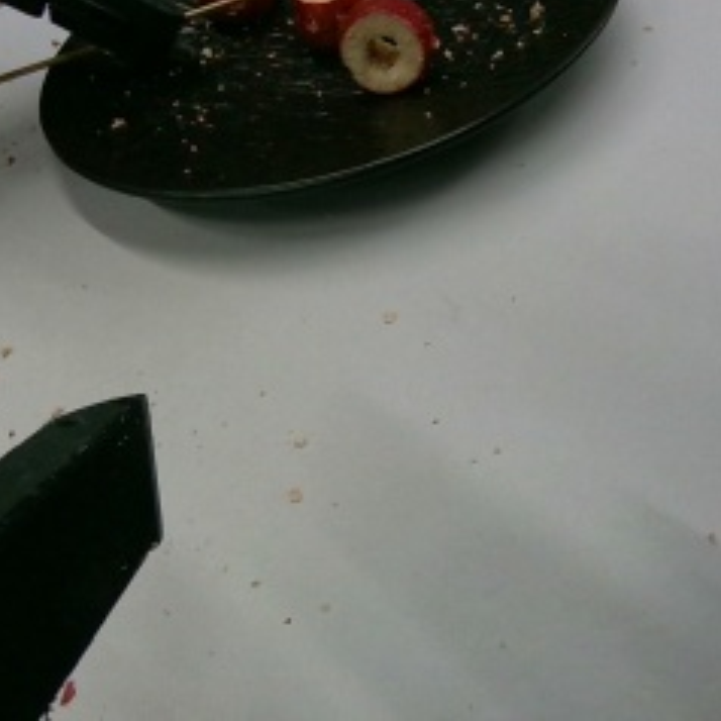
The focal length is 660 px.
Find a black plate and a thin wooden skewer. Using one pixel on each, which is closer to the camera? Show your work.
Black plate: at (240, 122), depth ≈ 21.8 cm
Thin wooden skewer: at (74, 56), depth ≈ 24.9 cm
Compare the depths: 21.8 < 24.9
Closer to the camera: black plate
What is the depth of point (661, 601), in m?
0.116
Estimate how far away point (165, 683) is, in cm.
12.5
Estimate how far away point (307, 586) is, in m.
0.131
